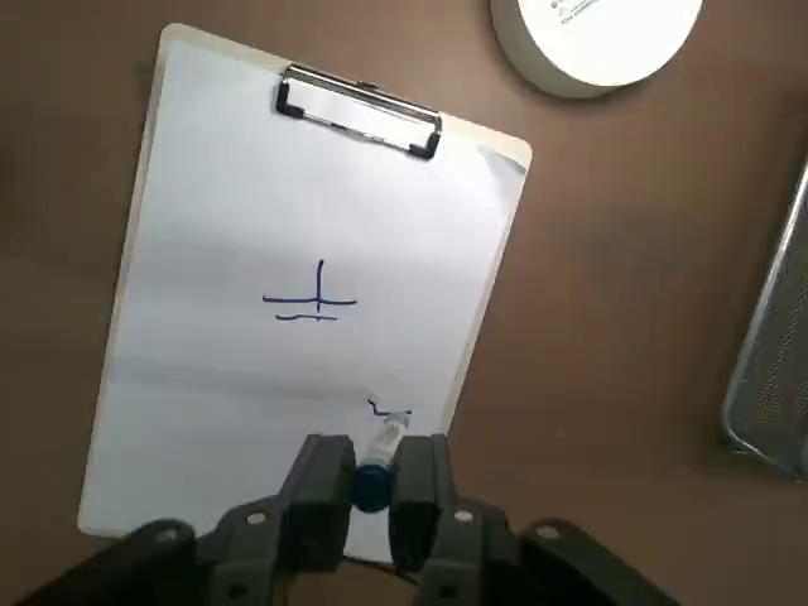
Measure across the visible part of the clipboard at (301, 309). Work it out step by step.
Real size ~ 22.0 cm
Edge pixels: (119, 276), (473, 341)
Size in pixels = sqrt((473 - 119)**2 + (341 - 276)**2) = 360 px
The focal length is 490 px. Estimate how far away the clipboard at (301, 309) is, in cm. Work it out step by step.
Distance from the camera = focal length * real size / size in pixels = 490 * 22.0 / 360 = 29.9 cm
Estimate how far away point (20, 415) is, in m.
0.286
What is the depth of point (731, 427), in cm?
32.6
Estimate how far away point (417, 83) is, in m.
0.289
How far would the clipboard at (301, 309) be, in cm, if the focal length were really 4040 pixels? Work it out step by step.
Distance from the camera = focal length * real size / size in pixels = 4040 * 22.0 / 360 = 246.9 cm
